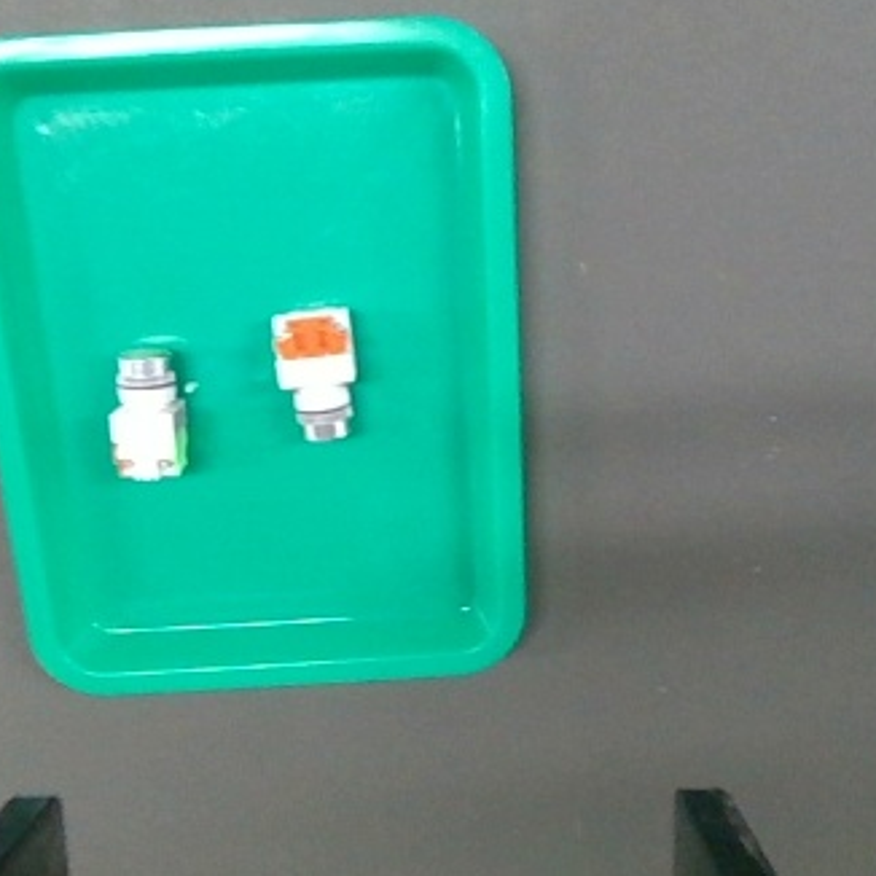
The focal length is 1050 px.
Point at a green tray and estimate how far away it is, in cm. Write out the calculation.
Pixel: (167, 189)
Edge pixels: (221, 27), (254, 682)
Size in pixels = sqrt((254 - 221)^2 + (682 - 27)^2) = 656 px
Real size: about 32.9 cm
Distance = focal length * real size / size in pixels = 1050 * 32.9 / 656 = 52.7 cm
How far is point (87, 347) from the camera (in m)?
0.534
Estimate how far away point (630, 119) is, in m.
0.511
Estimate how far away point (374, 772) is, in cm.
61.1
